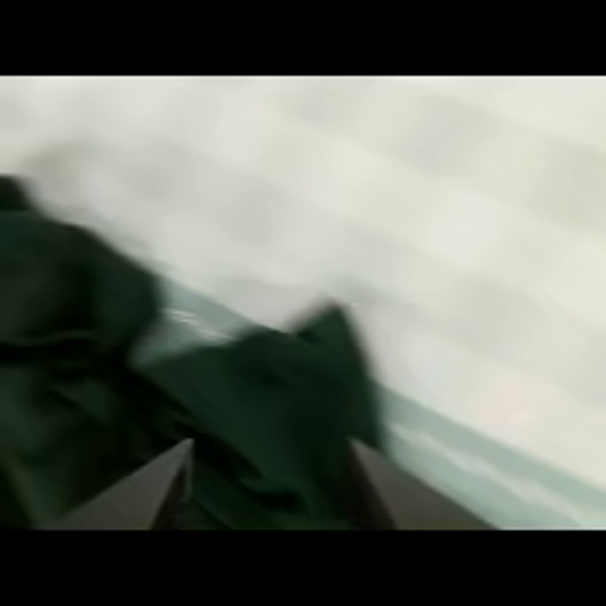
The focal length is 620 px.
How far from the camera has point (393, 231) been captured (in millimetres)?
345

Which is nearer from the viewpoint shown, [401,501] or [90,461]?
[401,501]

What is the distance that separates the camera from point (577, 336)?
31.5 centimetres

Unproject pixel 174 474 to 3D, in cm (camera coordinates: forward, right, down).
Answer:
(16.5, -2.4, 3.7)

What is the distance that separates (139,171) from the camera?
408mm

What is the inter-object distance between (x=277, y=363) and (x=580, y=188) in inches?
7.07

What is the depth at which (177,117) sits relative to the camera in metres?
0.392

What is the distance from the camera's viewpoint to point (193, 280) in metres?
0.400

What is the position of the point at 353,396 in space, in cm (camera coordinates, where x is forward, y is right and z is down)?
(34.8, 5.0, 3.4)

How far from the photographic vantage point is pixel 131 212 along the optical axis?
41.4 cm

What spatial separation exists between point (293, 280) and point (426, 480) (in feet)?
0.456

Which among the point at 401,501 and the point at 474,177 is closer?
the point at 401,501

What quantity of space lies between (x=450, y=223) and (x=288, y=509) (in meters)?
0.181

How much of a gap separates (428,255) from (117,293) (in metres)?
0.187

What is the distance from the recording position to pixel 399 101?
0.336 meters

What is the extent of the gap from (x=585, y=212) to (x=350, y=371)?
0.470 ft

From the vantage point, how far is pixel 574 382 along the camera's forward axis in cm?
31.8

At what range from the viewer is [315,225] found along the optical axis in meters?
0.363

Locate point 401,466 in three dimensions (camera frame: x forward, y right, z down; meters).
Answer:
(0.358, 0.080, 0.075)

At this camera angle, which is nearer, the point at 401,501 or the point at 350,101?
the point at 401,501

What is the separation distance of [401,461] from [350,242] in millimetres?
130
